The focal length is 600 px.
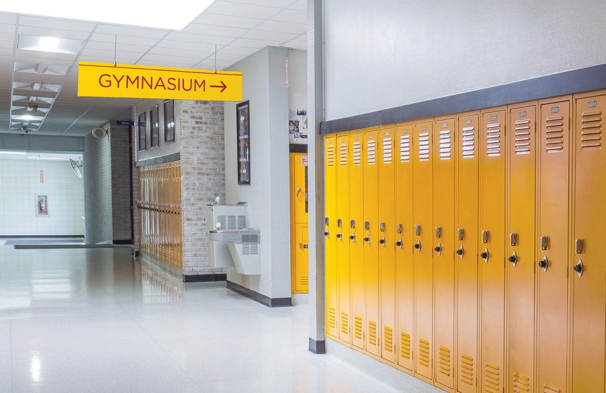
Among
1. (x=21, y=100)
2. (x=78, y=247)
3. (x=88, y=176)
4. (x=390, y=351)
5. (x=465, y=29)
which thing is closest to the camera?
(x=465, y=29)

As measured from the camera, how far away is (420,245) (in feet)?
13.8

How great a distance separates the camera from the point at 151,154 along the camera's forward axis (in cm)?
1201

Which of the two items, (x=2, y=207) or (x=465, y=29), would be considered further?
(x=2, y=207)

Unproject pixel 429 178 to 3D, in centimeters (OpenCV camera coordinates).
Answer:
(87, -12, 409)

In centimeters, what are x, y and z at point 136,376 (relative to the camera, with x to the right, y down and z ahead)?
(-131, 142, 475)

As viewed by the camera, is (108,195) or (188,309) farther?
(108,195)

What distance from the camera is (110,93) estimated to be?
19.9ft

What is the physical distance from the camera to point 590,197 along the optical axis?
2.96m

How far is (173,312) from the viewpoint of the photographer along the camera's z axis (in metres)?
7.35

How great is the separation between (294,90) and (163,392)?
175 inches

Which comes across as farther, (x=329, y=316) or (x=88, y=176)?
(x=88, y=176)

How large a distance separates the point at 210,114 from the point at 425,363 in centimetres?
648

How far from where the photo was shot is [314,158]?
5.51 metres

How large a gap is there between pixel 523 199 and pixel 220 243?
551cm

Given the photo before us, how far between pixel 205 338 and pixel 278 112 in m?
3.01

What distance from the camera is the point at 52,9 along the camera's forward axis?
6.01 m

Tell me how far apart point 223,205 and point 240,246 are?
26.3 inches

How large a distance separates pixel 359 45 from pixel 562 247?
8.43 feet

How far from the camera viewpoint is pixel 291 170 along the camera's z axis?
7.71 metres

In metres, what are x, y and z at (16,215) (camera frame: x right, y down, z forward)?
(-10.92, 0.74, 22.92)

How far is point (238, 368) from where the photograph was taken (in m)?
4.98

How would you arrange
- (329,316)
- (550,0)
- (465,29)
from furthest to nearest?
(329,316) → (465,29) → (550,0)
